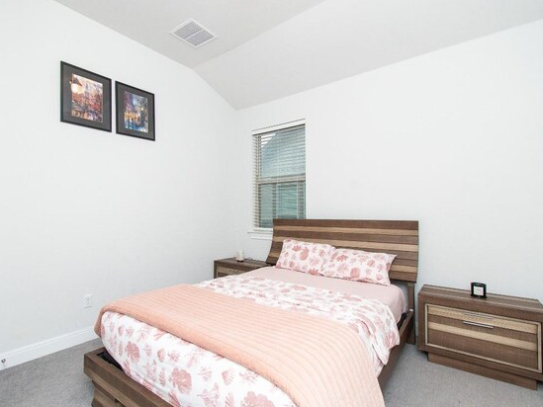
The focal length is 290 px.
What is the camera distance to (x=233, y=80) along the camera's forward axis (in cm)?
380

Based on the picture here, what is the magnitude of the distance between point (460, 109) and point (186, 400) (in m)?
3.07

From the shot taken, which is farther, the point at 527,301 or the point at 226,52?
the point at 226,52

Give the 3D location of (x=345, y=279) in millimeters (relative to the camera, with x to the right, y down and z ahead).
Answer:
(690, 714, 2738)

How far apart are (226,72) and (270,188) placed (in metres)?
1.63

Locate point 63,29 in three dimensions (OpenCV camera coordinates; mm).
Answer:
(-1908, -1599, 2541)

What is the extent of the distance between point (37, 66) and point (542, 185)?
4.28 metres

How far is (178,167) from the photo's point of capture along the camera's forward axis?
357cm

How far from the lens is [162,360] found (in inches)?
53.8

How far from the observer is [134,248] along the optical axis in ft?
10.1

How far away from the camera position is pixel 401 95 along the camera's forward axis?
2998mm

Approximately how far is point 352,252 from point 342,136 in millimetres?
1334

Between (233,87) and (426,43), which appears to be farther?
(233,87)

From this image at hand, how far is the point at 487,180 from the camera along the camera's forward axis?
8.45 ft

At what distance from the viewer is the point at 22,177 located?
7.48 feet

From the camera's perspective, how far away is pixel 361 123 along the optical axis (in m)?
3.23

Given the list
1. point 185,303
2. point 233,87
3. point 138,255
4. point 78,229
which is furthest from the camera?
point 233,87

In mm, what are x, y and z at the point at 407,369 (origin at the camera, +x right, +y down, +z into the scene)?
(1039, 1279, 2249)

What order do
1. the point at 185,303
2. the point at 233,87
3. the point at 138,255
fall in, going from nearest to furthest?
the point at 185,303 → the point at 138,255 → the point at 233,87

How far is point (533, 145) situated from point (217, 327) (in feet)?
9.17

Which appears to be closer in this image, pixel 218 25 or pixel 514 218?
pixel 514 218

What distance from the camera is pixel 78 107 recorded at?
263 centimetres

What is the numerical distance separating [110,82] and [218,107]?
153cm
